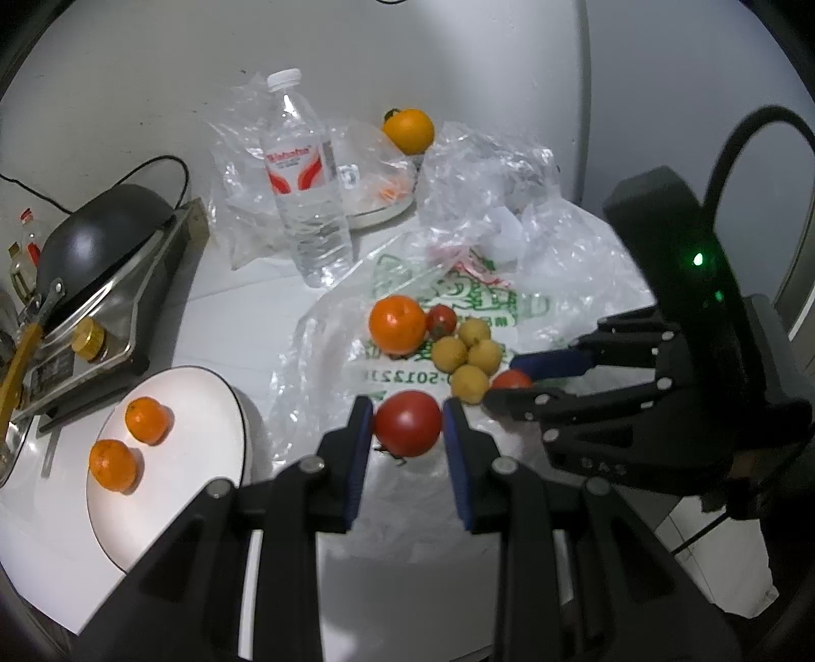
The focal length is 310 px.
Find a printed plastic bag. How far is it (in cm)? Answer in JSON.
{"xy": [535, 316], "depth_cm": 25.9}
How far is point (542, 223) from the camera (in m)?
0.285
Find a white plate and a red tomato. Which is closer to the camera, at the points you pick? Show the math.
White plate: at (199, 459), depth ≈ 17.8 cm
Red tomato: at (408, 423), depth ≈ 11.4 cm
Depths: 11.4 < 17.8
Closer to the camera: red tomato
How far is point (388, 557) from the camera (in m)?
0.135
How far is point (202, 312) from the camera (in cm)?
32.1
